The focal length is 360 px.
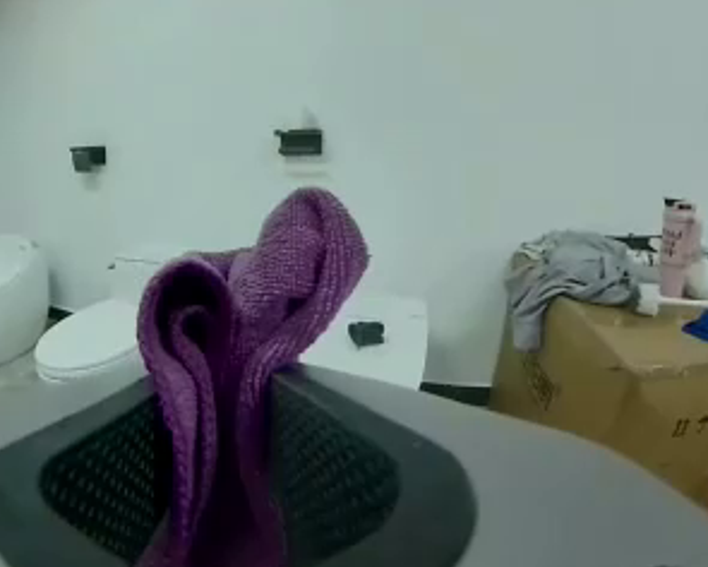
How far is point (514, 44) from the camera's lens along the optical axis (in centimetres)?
113.6

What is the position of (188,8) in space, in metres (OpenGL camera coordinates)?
(-0.658, 1.186, -1.158)

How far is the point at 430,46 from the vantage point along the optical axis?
1167mm

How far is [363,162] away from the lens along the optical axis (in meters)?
1.34

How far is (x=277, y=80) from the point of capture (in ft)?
4.12

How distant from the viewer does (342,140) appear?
131.9 centimetres

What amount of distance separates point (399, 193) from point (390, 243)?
0.20m

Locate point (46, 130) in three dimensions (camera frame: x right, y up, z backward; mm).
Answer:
(-1691, 801, -1412)

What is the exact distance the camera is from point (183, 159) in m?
1.41

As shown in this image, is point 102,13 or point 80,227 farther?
point 80,227

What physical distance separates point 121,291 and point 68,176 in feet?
2.91

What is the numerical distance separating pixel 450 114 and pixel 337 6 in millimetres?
591

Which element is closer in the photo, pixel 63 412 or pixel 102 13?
pixel 63 412

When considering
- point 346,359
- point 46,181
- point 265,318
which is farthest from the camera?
point 46,181

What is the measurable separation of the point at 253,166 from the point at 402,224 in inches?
25.06

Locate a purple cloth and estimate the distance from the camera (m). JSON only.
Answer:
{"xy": [231, 354], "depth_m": 0.088}

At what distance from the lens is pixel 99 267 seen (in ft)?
5.46

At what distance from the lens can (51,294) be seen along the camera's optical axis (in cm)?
178.1
